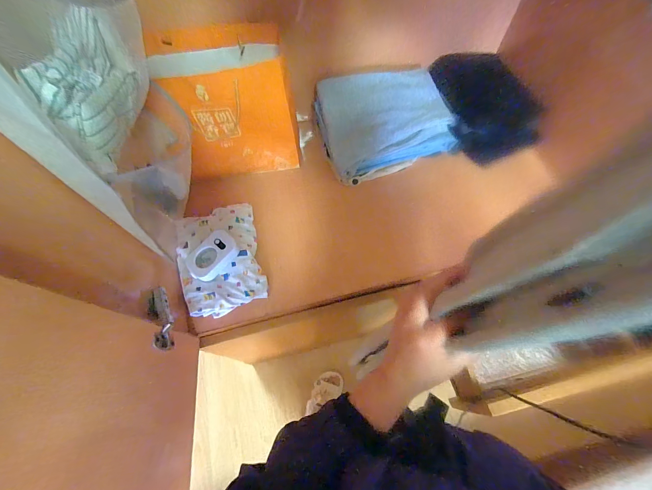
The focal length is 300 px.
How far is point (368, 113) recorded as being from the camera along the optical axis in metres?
0.70

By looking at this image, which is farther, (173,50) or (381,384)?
(173,50)

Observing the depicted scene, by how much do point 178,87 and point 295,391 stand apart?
1063mm

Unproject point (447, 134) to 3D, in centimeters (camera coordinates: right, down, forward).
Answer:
(30.6, -27.7, 74.1)

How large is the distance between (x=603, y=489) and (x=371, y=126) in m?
1.07

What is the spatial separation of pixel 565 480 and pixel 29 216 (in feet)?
3.99

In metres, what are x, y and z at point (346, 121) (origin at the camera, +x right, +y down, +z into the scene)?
(0.048, -0.290, 0.697)

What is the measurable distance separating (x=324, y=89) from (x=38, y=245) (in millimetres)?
626

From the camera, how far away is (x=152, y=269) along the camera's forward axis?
546 millimetres

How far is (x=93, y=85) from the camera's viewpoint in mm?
354

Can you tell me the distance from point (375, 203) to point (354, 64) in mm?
381

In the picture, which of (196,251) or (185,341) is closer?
(185,341)

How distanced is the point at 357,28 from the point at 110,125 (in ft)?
2.03

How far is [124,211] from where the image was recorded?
41.8 cm

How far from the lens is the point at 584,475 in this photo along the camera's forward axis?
752 millimetres

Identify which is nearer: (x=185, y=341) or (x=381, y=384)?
(x=381, y=384)

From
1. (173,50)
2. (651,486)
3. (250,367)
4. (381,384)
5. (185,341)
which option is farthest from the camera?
(250,367)

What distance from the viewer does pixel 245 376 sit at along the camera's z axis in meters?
1.17

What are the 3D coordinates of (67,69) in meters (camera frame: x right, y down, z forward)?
(-0.293, -0.199, 0.335)

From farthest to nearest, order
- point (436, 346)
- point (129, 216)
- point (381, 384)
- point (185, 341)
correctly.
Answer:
point (185, 341)
point (129, 216)
point (381, 384)
point (436, 346)

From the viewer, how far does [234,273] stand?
64.1 cm

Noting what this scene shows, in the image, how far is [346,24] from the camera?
0.71 metres

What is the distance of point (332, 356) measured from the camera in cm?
121.3
